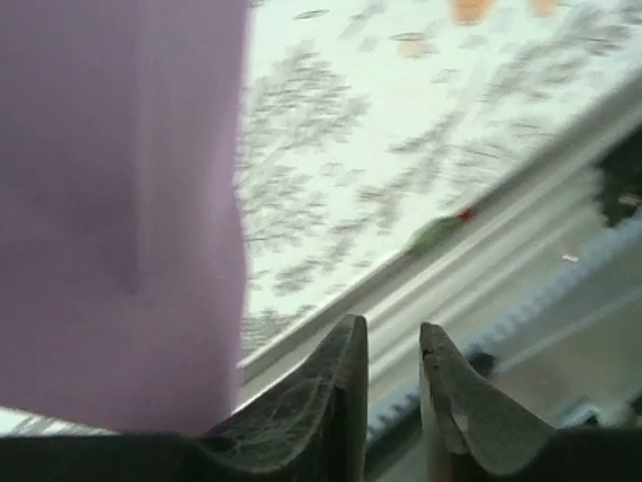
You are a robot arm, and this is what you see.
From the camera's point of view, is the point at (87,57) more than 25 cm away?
no
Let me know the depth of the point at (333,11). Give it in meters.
About 0.202 m from the camera.
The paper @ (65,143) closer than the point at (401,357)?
yes
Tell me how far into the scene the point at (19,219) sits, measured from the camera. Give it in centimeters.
Maybe 18.9 cm.
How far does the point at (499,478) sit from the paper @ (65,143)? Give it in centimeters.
Looks like 17.0 cm.
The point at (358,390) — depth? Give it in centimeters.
Estimated at 10.2 cm.
